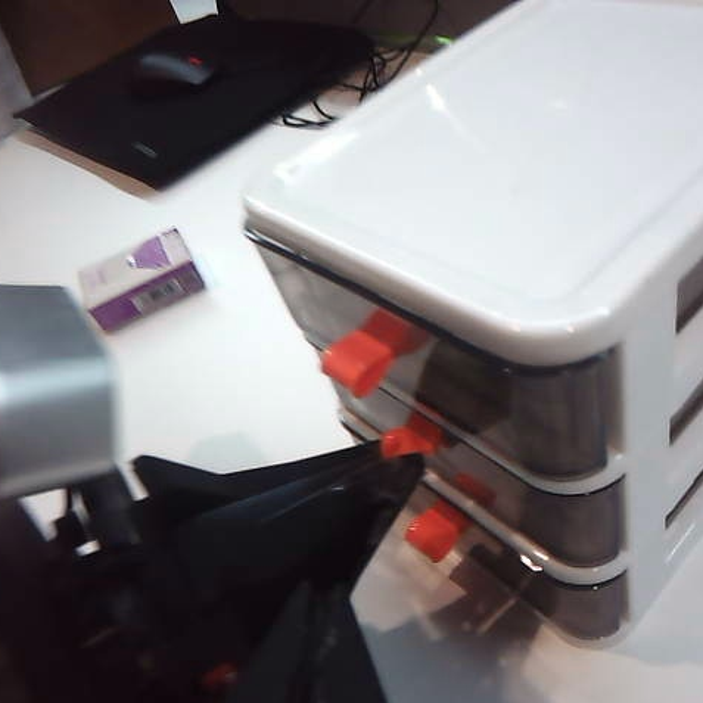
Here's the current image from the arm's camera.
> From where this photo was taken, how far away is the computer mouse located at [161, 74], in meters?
About 0.709 meters.
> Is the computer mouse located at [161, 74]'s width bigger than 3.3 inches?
No.
